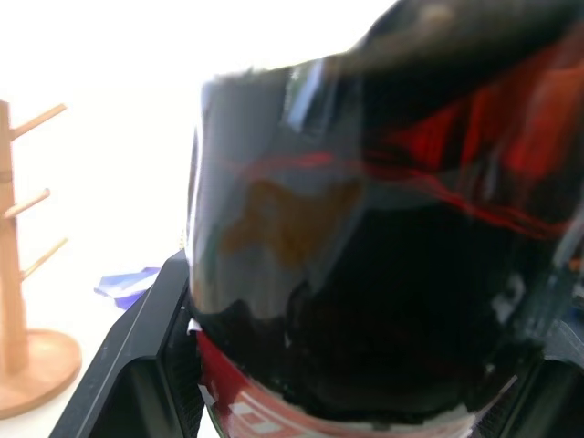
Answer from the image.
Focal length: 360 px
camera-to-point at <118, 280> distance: 48.9 cm.
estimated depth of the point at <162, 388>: 6.2 cm.
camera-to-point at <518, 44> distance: 7.3 cm.
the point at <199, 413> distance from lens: 6.9 cm.
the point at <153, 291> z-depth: 7.1 cm.
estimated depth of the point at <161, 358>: 6.0 cm.
